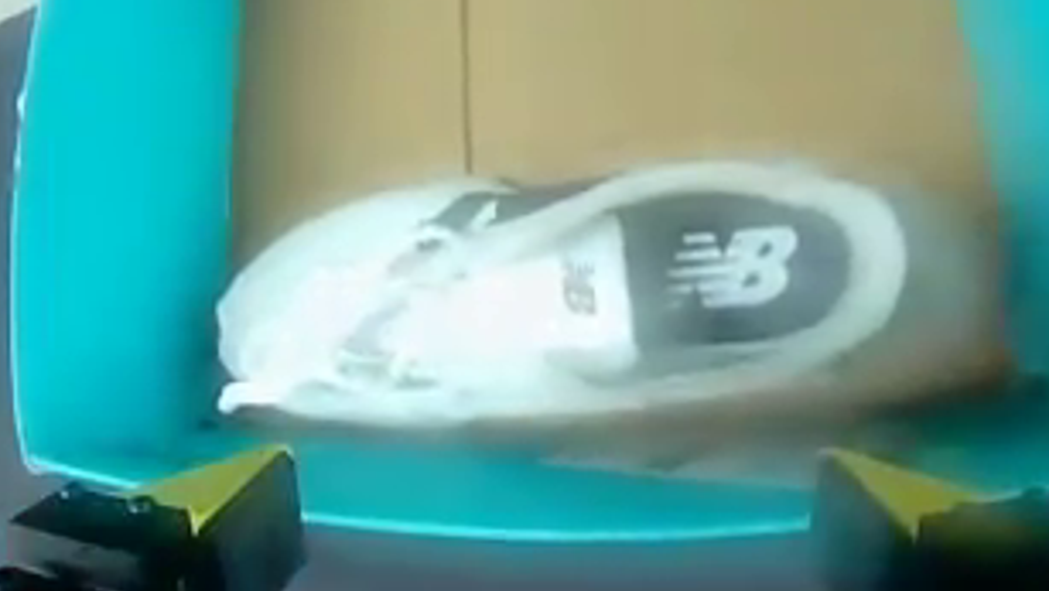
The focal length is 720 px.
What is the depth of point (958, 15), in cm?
31.4
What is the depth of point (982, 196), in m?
0.301
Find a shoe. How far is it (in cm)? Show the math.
Location: (681, 285)
Edge pixels: (594, 181), (612, 413)
Size in the image = √((612 - 594)² + (413 - 181)²) = 233 px
Real size ≈ 7.9 cm
Depth = focal length · real size / size in the image = 720 · 7.9 / 233 = 24.4 cm
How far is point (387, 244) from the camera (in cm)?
25.6
